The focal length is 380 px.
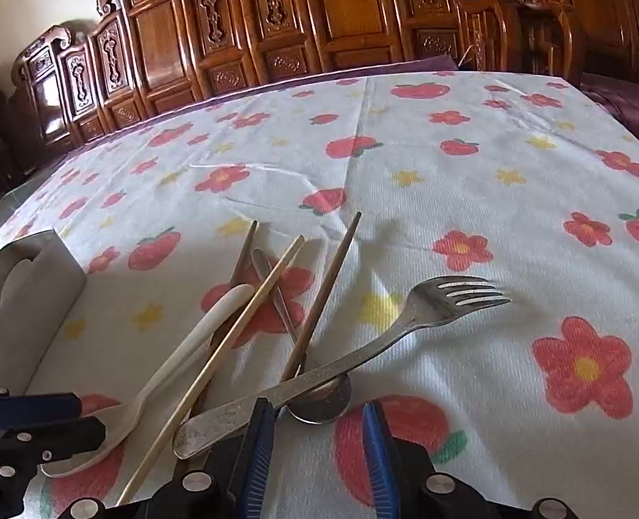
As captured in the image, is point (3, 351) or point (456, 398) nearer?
point (456, 398)

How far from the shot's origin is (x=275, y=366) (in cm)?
17.6

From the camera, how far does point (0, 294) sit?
10.90 inches

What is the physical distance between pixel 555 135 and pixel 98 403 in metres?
0.439

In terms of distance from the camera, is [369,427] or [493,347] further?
[493,347]

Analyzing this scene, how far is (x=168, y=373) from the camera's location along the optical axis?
0.185 m

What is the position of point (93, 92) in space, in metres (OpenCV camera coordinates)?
(-0.956, -0.767, 1.304)

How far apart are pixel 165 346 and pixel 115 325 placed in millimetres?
55

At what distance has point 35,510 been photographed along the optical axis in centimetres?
12.8

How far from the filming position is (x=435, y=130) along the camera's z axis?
1.136 ft

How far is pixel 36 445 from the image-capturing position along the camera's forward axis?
10.9 centimetres

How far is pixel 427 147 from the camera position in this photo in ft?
1.045

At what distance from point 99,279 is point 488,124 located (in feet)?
1.287

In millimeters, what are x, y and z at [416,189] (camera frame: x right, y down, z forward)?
(71, -52, 268)

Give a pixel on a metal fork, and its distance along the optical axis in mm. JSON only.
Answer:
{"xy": [382, 344], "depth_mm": 163}

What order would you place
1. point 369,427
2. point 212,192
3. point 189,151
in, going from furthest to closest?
1. point 189,151
2. point 212,192
3. point 369,427

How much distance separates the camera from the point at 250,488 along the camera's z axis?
7.5 centimetres

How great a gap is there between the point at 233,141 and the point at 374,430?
0.406m
